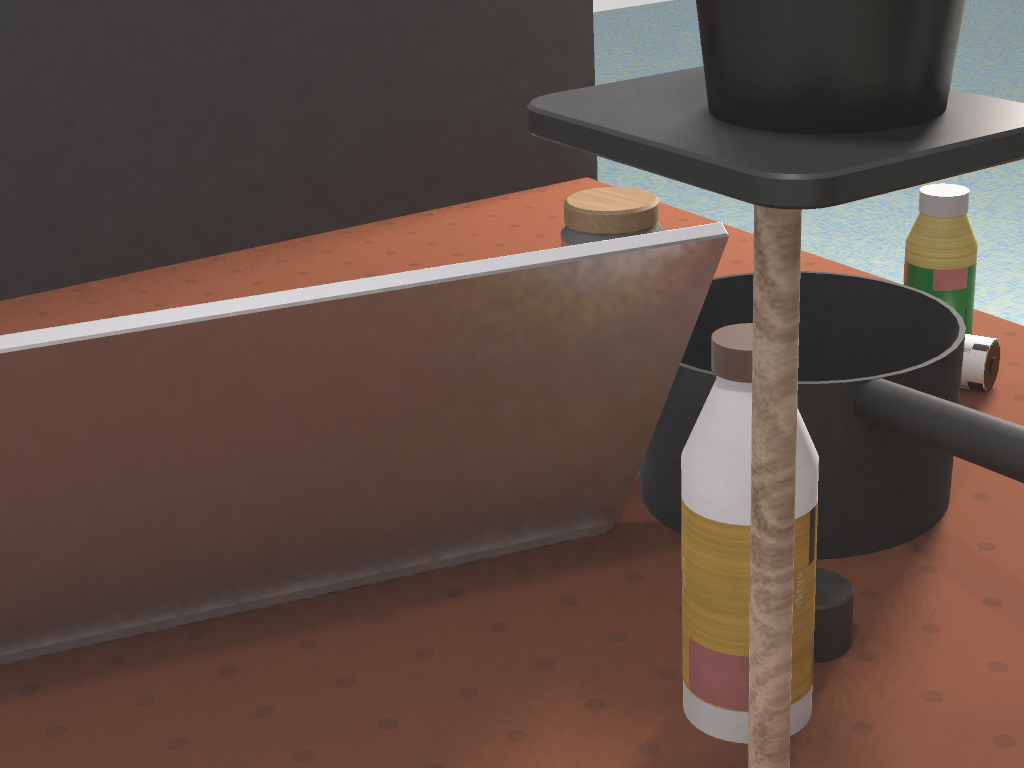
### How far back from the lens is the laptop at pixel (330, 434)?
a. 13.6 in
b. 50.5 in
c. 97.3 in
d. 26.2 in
d.

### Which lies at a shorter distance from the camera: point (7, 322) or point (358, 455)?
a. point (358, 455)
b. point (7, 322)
a.

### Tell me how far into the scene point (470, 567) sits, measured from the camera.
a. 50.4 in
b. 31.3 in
b.

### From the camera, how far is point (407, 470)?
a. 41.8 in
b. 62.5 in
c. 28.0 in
c.

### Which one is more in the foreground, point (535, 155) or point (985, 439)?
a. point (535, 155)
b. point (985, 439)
b.

